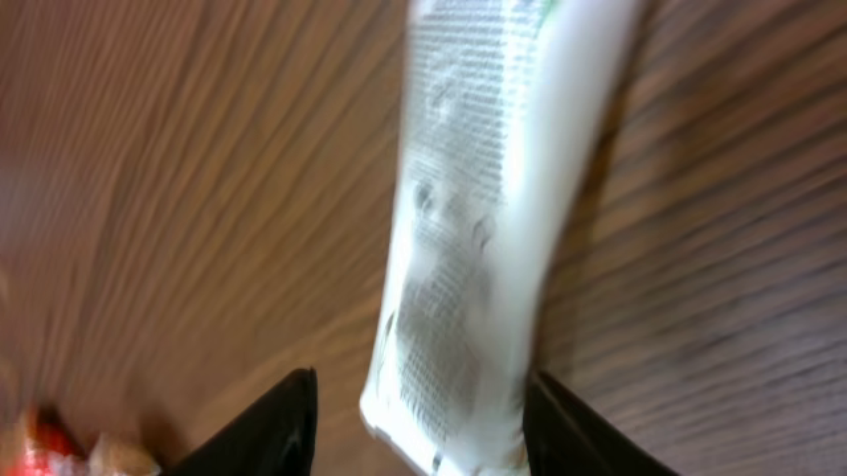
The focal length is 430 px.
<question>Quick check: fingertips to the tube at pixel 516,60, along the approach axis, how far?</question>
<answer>2.1 in.</answer>
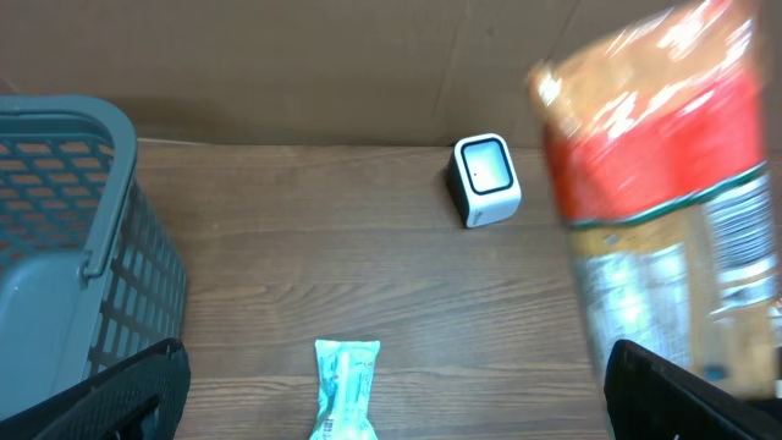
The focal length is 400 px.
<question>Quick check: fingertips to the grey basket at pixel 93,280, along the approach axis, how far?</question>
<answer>6.9 in.</answer>
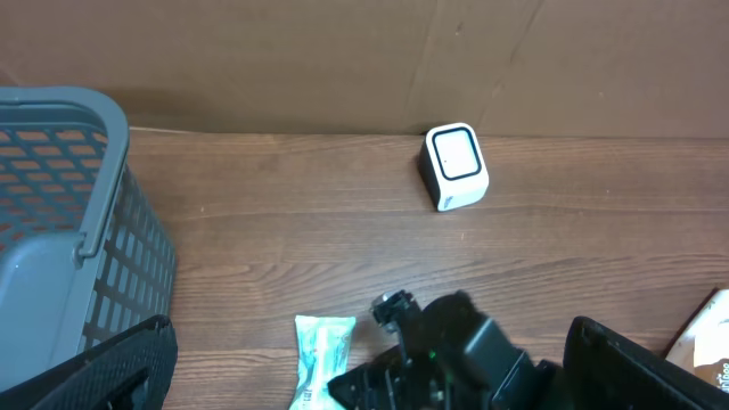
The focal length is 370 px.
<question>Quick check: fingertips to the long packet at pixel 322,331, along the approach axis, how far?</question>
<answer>12.4 in.</answer>
